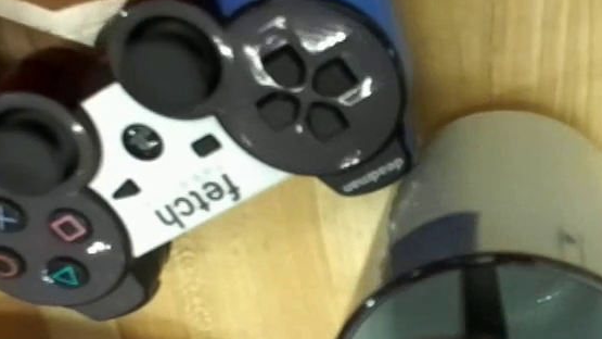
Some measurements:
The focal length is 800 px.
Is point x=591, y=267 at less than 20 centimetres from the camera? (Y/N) Y
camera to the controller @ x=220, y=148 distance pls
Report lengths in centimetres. 21
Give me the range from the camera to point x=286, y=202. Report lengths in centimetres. 26
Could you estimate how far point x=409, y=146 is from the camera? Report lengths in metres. 0.20
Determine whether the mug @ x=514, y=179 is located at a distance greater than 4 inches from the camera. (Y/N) Y
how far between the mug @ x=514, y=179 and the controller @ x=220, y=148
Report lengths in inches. 3
